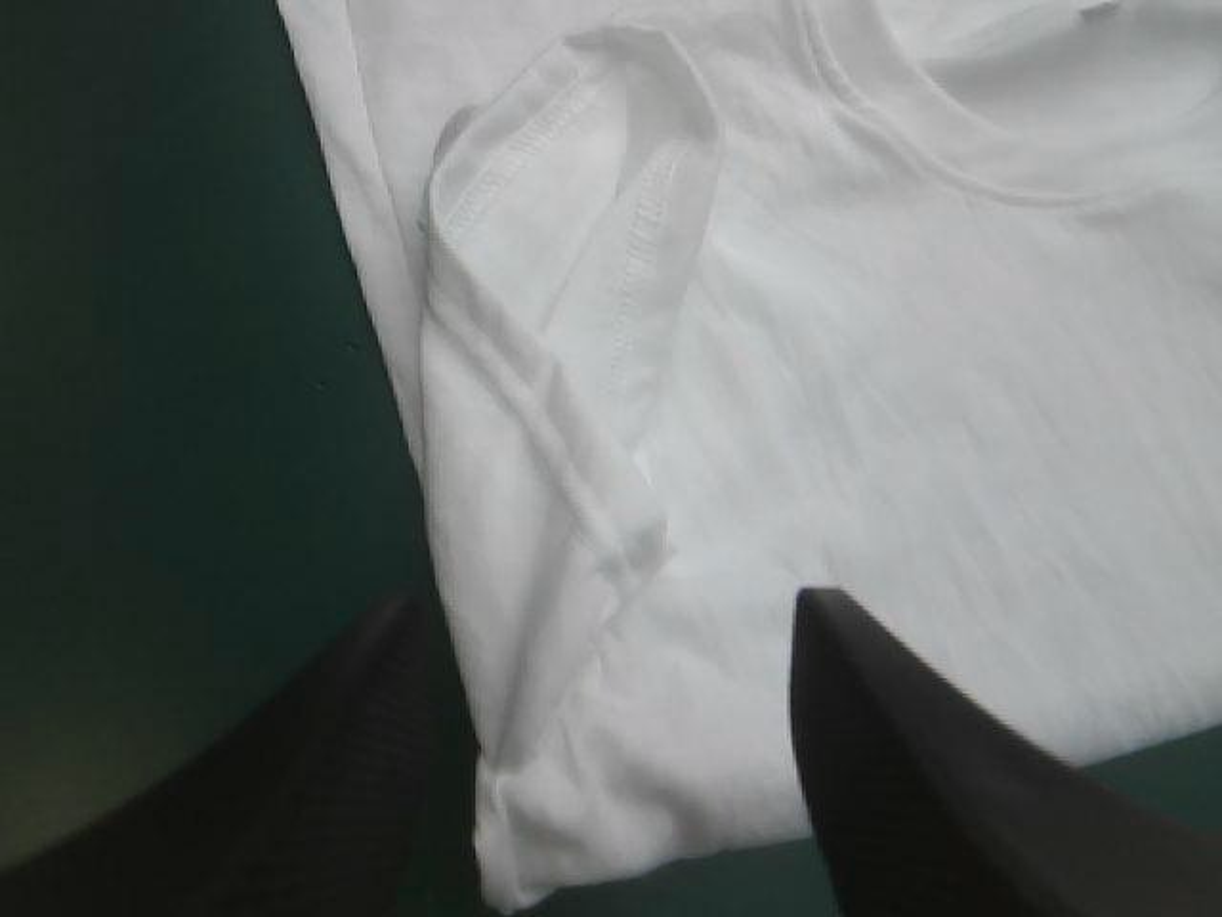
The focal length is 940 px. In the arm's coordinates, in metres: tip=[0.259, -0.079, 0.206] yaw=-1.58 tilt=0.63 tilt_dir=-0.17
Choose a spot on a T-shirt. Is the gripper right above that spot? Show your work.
T-shirt: at (860, 478)
Where the gripper would land: (567, 660)
Error right in the image ≈ 0.089 m
Error up in the image ≈ 0.049 m
Image right, in the arm's axes = (cos(yaw), sin(yaw)) = (cos(-1.58), sin(-1.58)) = (-0.009, -1.000)
Image up, in the arm's axes = (-sin(yaw), cos(yaw)) = (1.000, -0.009)
Move = error right · image right + error up · image up = 0.089 · (-0.009, -1.000) + 0.049 · (1.000, -0.009) = (0.048, -0.089) m
Goal = tip + move = (0.259, -0.079) + (0.048, -0.089) = (0.307, -0.168) m
Length of the move = √(0.048² + (-0.089)²) = 0.101 m
Lined up (within 0.02 m)? 0.101 ≥ 0.02, so no
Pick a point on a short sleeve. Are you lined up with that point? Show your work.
Short sleeve: at (554, 289)
Where the gripper would land: (567, 660)
Error right in the image ≈ 0.001 m
Error up in the image ≈ 0.105 m
Image right, in the arm's axes = (cos(yaw), sin(yaw)) = (cos(-1.58), sin(-1.58)) = (-0.009, -1.000)
Image up, in the arm's axes = (-sin(yaw), cos(yaw)) = (1.000, -0.009)
Move = error right · image right + error up · image up = 0.001 · (-0.009, -1.000) + 0.105 · (1.000, -0.009) = (0.105, -0.002) m
Goal = tip + move = (0.259, -0.079) + (0.105, -0.002) = (0.364, -0.081) m
Length of the move = √(0.105² + (-0.002)²) = 0.105 m
Lined up (within 0.02 m)? 0.105 ≥ 0.02, so no
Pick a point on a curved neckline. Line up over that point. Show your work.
Curved neckline: at (955, 153)
Where the gripper would land: (567, 660)
Error right in the image ≈ 0.132 m
Error up in the image ≈ 0.155 m
Image right, in the arm's axes = (cos(yaw), sin(yaw)) = (cos(-1.58), sin(-1.58)) = (-0.009, -1.000)
Image up, in the arm's axes = (-sin(yaw), cos(yaw)) = (1.000, -0.009)
Move = error right · image right + error up · image up = 0.132 · (-0.009, -1.000) + 0.155 · (1.000, -0.009) = (0.154, -0.133) m
Goal = tip + move = (0.259, -0.079) + (0.154, -0.133) = (0.413, -0.212) m
Length of the move = √(0.154² + (-0.133)²) = 0.203 m
Lined up before the move (within 0.02 m)? 0.203 ≥ 0.02, so no
